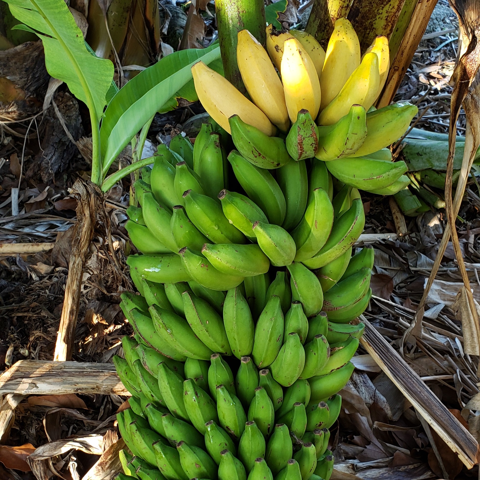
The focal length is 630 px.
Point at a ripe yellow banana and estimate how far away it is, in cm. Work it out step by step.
Position in the image: (261, 80)
Opposite edges: (240, 30), (284, 130)
Span in pixels = √((284 - 240)² + (130 - 30)²) = 109 px
Physical span ≈ 14.4 cm
Distance = focal length · physical span / span in pixels = 630 · 14.4 / 109 = 83.2 cm
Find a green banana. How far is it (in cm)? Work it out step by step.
Position in the image: (367, 172)
Opposite edges: (329, 171), (404, 173)
Span in pixels = √((404 - 329)² + (173 - 171)²) = 75 px
Physical span ≈ 9.8 cm
Distance = focal length · physical span / span in pixels = 630 · 9.8 / 75 = 82.3 cm
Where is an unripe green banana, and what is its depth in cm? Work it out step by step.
Position in the image: (313, 226)
Opposite edges: (301, 261), (326, 192)
Span in pixels = √((326 - 301)² + (261 - 192)²) = 73 px
Physical span ≈ 9.6 cm
Distance = focal length · physical span / span in pixels = 630 · 9.6 / 73 = 82.8 cm
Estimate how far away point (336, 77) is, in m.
0.845
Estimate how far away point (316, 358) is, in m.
0.871
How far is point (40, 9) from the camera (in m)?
1.072
